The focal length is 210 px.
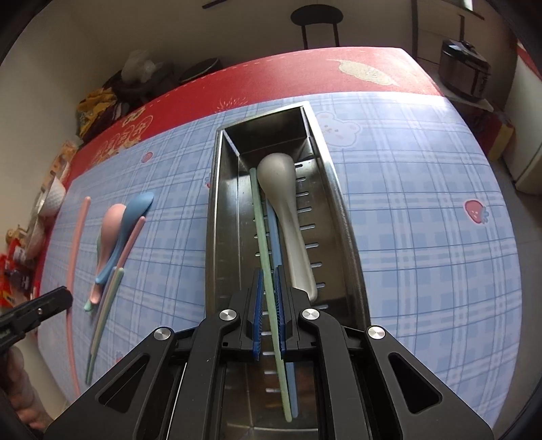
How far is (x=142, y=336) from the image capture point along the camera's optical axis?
0.167 meters

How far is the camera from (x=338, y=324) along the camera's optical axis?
6.9 centimetres

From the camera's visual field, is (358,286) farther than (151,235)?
No

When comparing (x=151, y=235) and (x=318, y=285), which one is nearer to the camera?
(x=318, y=285)

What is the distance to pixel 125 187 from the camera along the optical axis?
11.21 inches

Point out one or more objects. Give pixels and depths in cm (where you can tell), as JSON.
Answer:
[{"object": "blue chopstick", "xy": [277, 244], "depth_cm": 16.0}, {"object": "green chopstick", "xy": [261, 220], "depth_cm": 17.1}, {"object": "tray", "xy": [212, 237], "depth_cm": 14.0}, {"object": "white bowl", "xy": [54, 196]}, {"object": "white spoon", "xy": [288, 217], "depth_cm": 16.3}, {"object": "rice cooker", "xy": [464, 71]}]

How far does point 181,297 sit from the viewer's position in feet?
0.567

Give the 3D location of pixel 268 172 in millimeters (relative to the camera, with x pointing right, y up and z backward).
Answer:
(1, 45, -175)

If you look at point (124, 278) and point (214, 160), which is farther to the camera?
point (124, 278)

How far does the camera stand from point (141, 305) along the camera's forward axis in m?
0.183

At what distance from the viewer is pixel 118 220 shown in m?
0.227

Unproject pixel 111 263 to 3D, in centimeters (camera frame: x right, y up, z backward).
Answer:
(-20.3, -5.1, -21.4)

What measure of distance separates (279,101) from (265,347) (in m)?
0.280

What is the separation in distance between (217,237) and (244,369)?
0.103 meters

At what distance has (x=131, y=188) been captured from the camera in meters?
0.275

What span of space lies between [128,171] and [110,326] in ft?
0.849

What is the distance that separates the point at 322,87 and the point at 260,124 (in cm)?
13.3

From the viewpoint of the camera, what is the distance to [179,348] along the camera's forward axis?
2.48 inches
